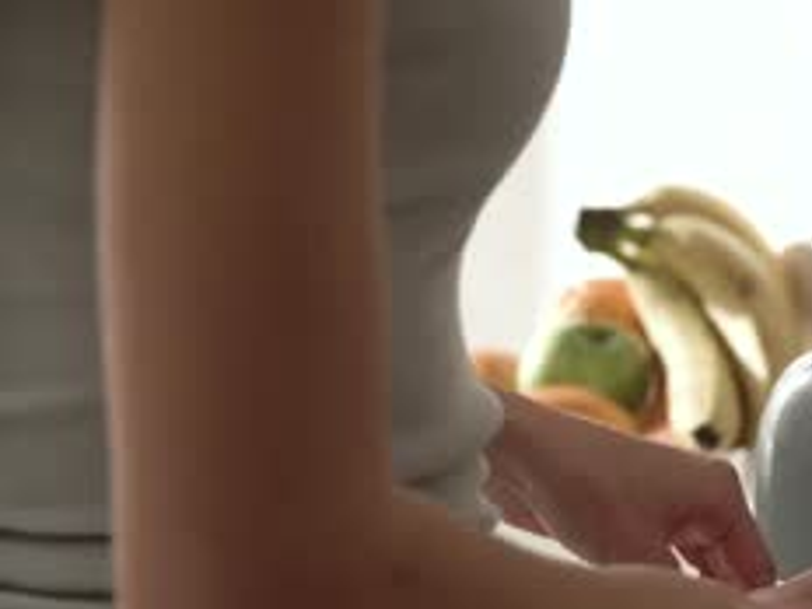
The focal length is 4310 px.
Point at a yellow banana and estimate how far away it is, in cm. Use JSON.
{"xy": [729, 295], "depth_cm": 253.3}
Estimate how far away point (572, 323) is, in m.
2.609
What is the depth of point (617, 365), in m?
2.592
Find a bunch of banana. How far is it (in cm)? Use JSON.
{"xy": [705, 306], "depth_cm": 257.0}
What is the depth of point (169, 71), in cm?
124.4
